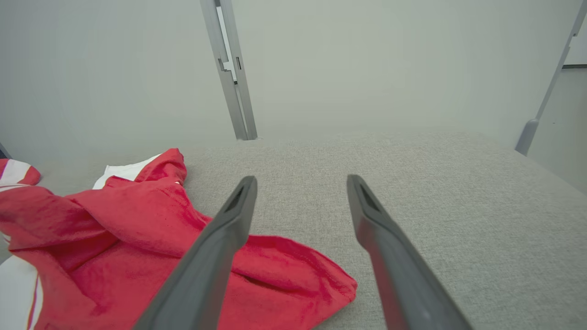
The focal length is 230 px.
Checking: how far is the point at column 244, row 109 from my camera right now (cm)? Return JSON. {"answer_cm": 74.2}
please estimate depth for the point at column 428, row 26
Report lengths in cm. Return JSON. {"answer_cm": 60.4}
Which has the lower depth value, the point at column 541, row 86 or the point at column 122, row 216? Return JSON. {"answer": "point at column 122, row 216"}
The point at column 331, row 88 closer than 90 cm to the lens? Return JSON. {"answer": true}
Depth ordering question: the point at column 131, row 188 in front of the point at column 181, row 38 relative to the camera? Return JSON. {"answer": true}
If I drew a straight line from the point at column 122, row 216 to the point at column 244, row 109, how long would it be (cm)? Return JSON. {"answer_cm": 57.4}
Could you work out the distance between the point at column 331, row 88 and the point at column 428, row 26 (cm)? Return JSON. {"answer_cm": 30.1}
